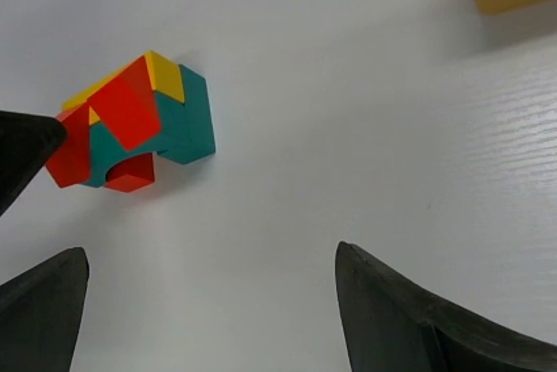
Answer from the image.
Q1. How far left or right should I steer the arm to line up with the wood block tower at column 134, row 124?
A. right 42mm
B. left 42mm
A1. B

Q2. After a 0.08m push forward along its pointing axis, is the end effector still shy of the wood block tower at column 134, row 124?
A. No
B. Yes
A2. B

